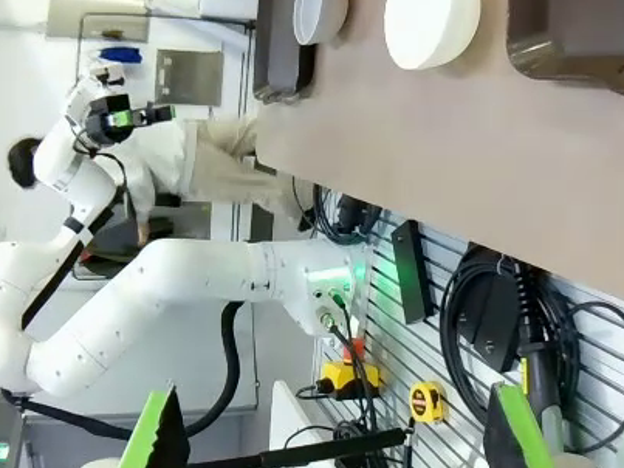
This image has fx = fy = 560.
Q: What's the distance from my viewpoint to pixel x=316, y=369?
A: Around 120.1 centimetres.
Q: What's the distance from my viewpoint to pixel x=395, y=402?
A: Around 88.4 centimetres.
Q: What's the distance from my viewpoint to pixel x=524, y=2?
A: Around 36.1 centimetres.
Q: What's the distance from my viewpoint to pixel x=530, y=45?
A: Around 36.6 centimetres.
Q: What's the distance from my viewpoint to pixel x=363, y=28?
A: Around 66.9 centimetres.
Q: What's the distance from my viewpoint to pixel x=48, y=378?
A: Around 91.0 centimetres.
